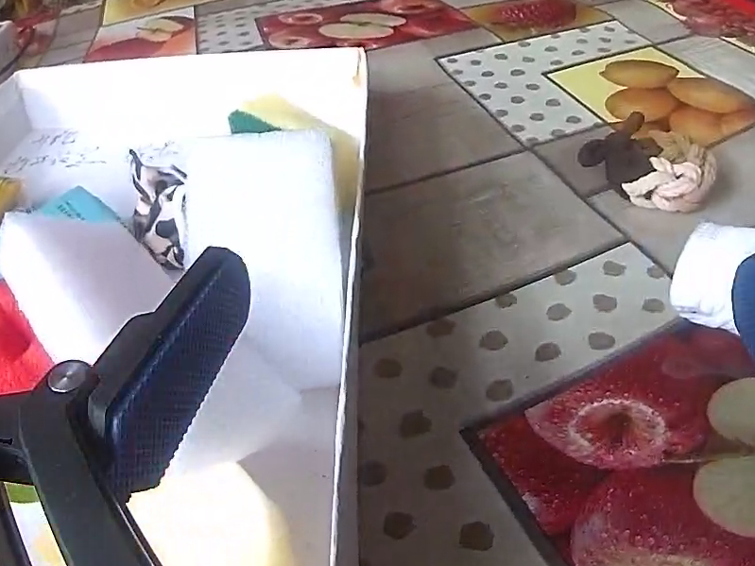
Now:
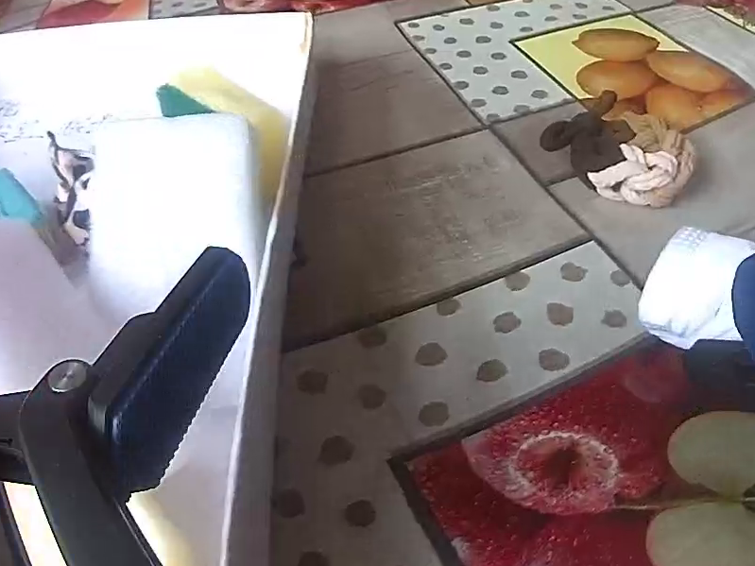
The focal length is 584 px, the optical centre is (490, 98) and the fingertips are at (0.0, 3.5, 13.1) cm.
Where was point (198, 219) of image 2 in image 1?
[288, 223]
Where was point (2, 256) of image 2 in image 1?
[116, 254]
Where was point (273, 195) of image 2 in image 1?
[352, 203]
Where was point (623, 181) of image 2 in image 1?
[653, 189]
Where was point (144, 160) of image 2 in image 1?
[238, 170]
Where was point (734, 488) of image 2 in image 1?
out of view
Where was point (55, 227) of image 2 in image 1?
[138, 237]
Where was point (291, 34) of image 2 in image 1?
[345, 67]
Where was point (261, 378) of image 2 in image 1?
[350, 365]
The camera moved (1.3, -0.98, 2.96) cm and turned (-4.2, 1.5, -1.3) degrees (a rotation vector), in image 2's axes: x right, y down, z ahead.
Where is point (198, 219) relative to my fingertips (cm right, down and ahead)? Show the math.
Match in image 1: (288, 223)
Lens distortion: too large to triangulate
Estimated depth: about 14.9 cm
Right of the camera: about -8.3 cm
Down from the camera: about 3.5 cm
From the fingertips = (right, down, depth) - fingertips = (-8.3, 3.5, 14.9) - (0.0, 3.5, 13.1) = (-8.3, 0.0, 1.8) cm
Between the fingers? no
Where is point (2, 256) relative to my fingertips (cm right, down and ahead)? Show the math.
Match in image 1: (116, 254)
Lens distortion: too large to triangulate
Estimated depth: about 11.1 cm
Right of the camera: about -13.1 cm
Down from the camera: about 4.3 cm
From the fingertips = (right, down, depth) - fingertips = (-13.1, 4.3, 11.1) - (0.0, 3.5, 13.1) = (-13.1, 0.8, -2.0) cm
Between the fingers? no
